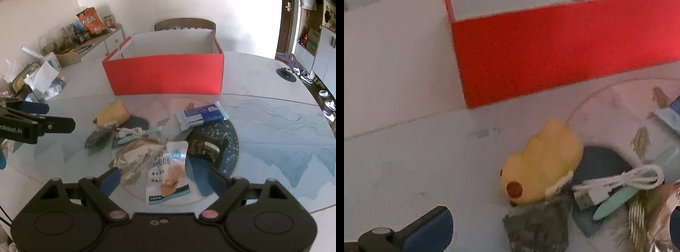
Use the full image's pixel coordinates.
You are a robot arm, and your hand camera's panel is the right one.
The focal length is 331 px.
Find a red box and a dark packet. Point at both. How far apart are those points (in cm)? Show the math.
Red box: pixel (574, 45), depth ~ 32.7 cm
Dark packet: pixel (538, 234), depth ~ 23.1 cm
Difference in the image plane ~ 16.3 cm
Depth difference = 32.7 - 23.1 = 9.6 cm
Straight-line distance = sqrt(difference in the image plane**2 + depth difference**2) = sqrt(16.3**2 + 9.6**2) = 18.9 cm
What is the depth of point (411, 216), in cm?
25.7
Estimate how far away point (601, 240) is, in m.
0.251
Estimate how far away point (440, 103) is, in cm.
34.7
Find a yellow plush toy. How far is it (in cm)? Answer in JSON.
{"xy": [541, 162], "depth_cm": 25.5}
